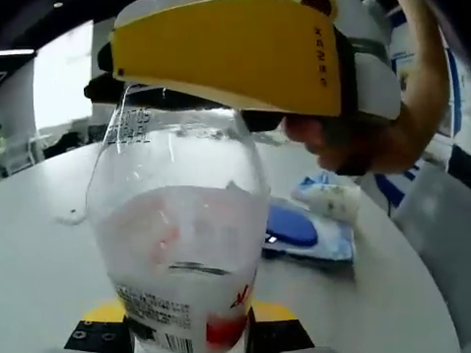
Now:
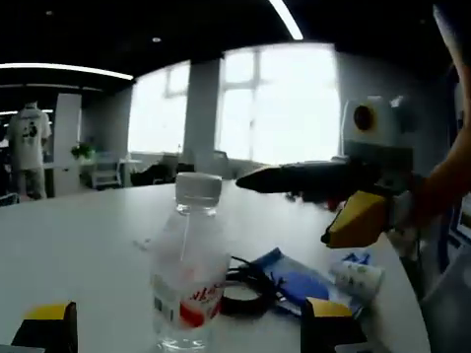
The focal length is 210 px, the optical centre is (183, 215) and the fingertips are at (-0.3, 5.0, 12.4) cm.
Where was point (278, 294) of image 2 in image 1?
[265, 234]
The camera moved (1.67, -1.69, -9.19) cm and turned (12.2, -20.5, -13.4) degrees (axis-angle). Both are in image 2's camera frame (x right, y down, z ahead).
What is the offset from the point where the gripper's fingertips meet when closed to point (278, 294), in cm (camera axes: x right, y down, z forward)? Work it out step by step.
Match in image 1: (265, 234)
Lens distortion: too large to triangulate
Depth by eye ≈ 28.1 cm
Right of the camera ≈ 14.5 cm
Down from the camera ≈ 12.1 cm
Offset = (right, down, depth) - fingertips = (14.5, 12.1, 28.1) - (-0.3, 5.0, 12.4) = (14.8, 7.1, 15.7) cm
Between the fingers? no
